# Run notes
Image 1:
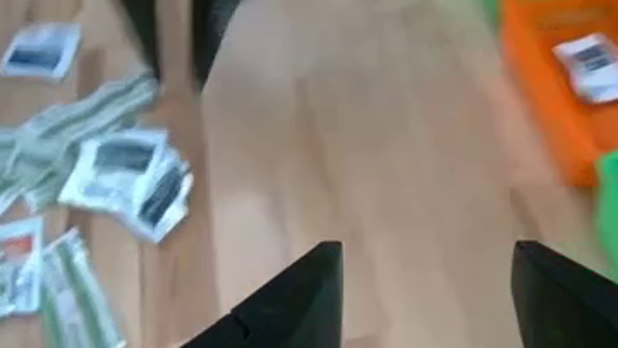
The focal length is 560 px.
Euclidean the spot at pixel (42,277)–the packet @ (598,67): 37.2 centimeters
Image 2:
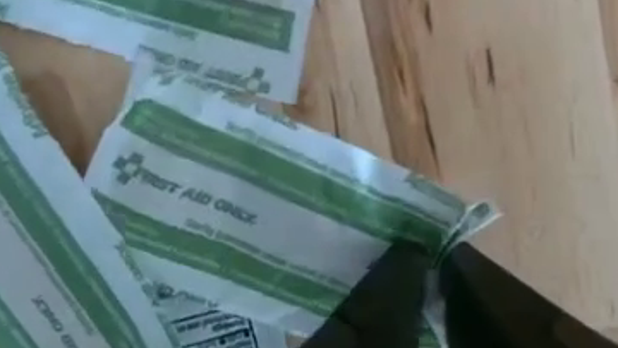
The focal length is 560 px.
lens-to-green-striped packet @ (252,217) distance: 8.9 centimeters
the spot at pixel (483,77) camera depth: 8.2 centimeters
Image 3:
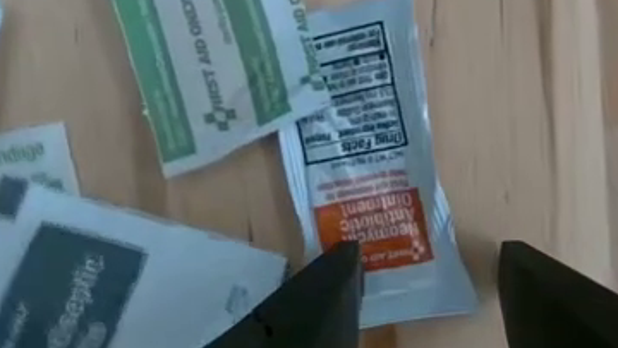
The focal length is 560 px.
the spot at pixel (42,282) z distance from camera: 9.1 centimeters
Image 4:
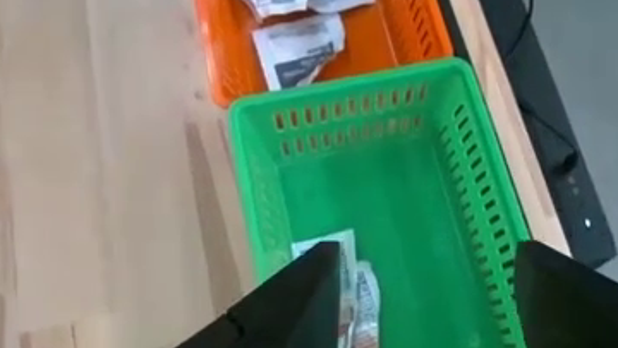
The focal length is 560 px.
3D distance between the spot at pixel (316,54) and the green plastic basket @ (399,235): 11.2 centimeters
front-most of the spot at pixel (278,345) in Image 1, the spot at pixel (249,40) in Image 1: the spot at pixel (278,345) in Image 1
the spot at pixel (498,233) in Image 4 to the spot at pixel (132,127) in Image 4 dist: 20.0 centimeters
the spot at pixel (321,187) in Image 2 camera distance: 8.7 centimeters
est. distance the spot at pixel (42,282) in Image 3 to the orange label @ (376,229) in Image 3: 5.2 centimeters
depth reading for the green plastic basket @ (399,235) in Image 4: 28.4 centimeters
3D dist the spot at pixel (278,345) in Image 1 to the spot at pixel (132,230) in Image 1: 29.8 centimeters
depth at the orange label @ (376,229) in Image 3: 9.1 centimeters
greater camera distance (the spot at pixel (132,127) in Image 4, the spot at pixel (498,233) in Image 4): the spot at pixel (132,127) in Image 4
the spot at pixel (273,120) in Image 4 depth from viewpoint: 26.2 centimeters
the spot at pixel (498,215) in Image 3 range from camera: 9.0 centimeters
